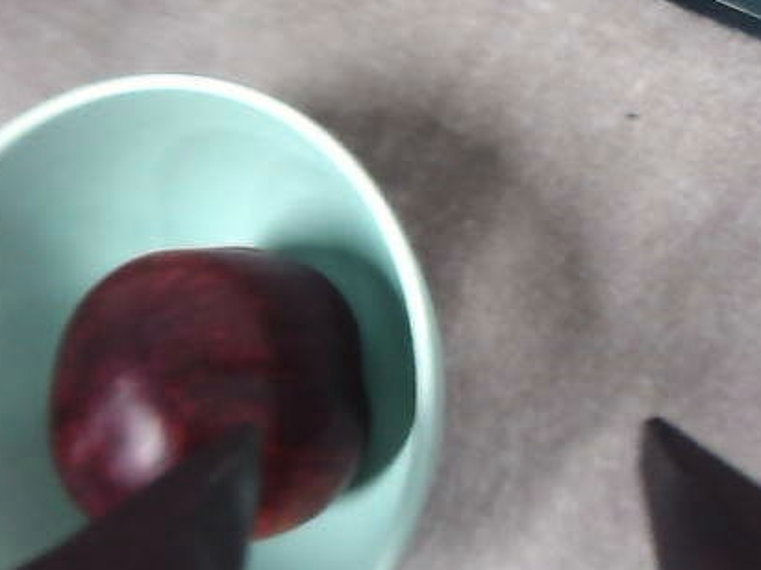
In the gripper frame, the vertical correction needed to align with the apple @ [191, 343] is 0.2 centimeters up.
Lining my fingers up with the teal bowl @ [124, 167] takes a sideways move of 6.8 centimeters to the left.
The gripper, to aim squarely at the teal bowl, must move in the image up.
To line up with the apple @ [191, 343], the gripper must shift left.
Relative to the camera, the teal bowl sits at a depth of 17.6 centimeters.
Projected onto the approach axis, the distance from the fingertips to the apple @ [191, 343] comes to 2.9 centimeters.
